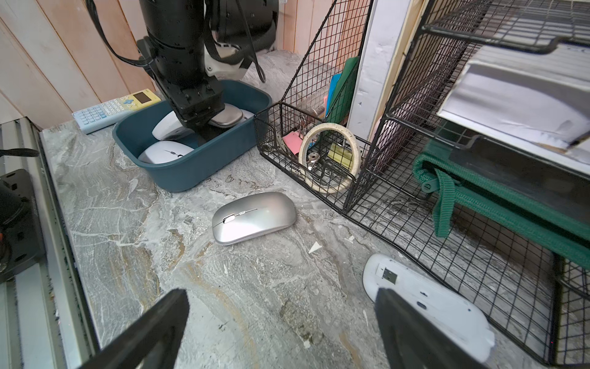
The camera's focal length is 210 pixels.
- planar fingertip move to the upturned white mouse at (428, 300) (cm): right by 14.0, then down by 9.8
- fingertips to the silver mouse at (253, 217) (cm): 17.4
- the dark teal storage box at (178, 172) lateral offset from the gripper axis (cm): left by 15.1
